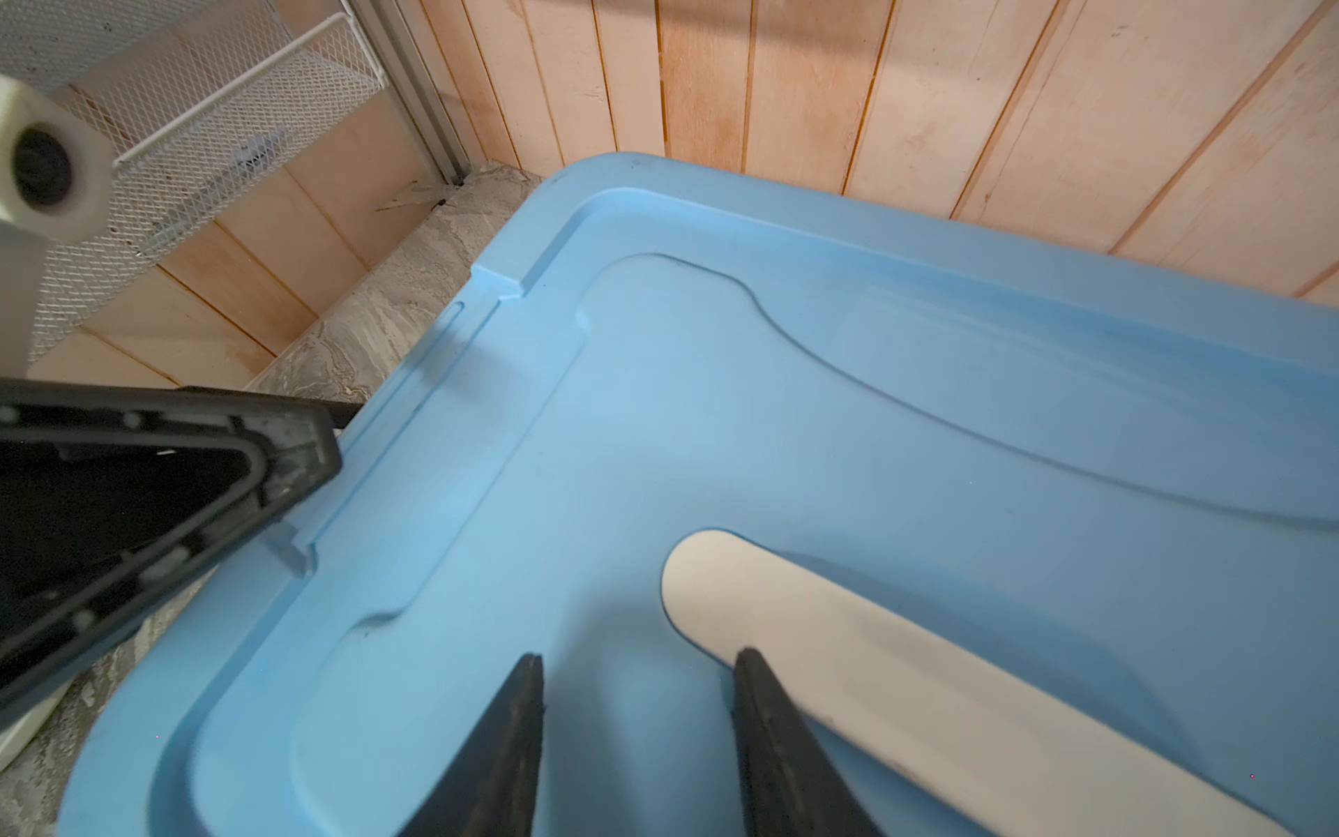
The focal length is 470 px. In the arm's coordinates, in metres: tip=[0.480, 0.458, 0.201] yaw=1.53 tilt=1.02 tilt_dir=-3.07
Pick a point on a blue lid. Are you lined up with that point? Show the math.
Blue lid: at (1029, 434)
Going straight down, the gripper lands at: (632, 678)
Gap right in the picture ≈ 0.092 m
Gap up in the picture ≈ 0.045 m
Picture right, in the arm's axes = (cos(yaw), sin(yaw)) = (cos(1.53), sin(1.53)) = (0.041, 0.999)
Picture up, in the arm's axes = (-sin(yaw), cos(yaw)) = (-0.999, 0.041)
Move = gap right × picture right + gap up × picture up = 0.092 × (0.041, 0.999) + 0.045 × (-0.999, 0.041) = (-0.041, 0.094) m
New position = tip + move = (0.480, 0.458) + (-0.041, 0.094) = (0.439, 0.552) m
Distance to move = √((-0.041)² + 0.094²) = 0.103 m
Lined up (within 0.02 m)? 0.103 ≥ 0.02, so no
